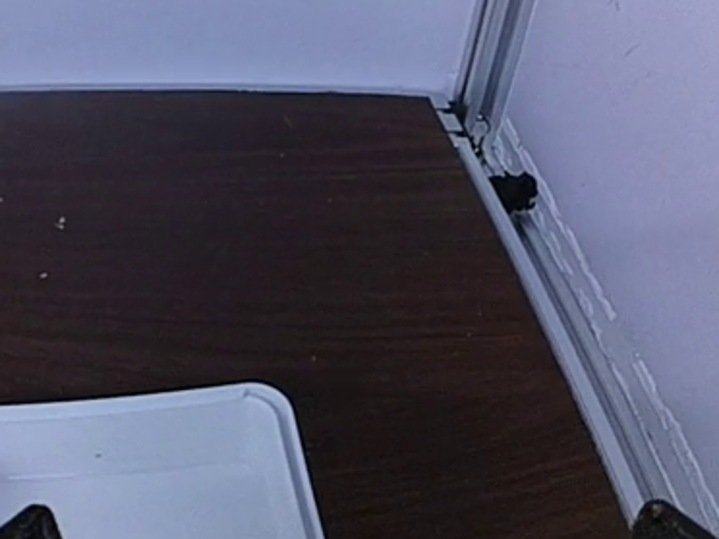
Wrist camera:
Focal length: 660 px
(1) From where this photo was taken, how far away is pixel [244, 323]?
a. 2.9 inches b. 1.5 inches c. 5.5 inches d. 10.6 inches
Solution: d
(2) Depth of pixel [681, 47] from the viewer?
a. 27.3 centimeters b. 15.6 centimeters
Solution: a
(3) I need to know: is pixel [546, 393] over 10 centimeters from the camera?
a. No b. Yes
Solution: b
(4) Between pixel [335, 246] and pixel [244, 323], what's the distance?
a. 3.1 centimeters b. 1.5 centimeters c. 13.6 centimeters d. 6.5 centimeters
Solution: d
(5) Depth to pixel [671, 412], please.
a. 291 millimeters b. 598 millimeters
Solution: a
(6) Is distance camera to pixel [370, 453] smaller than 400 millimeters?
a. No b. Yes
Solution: b
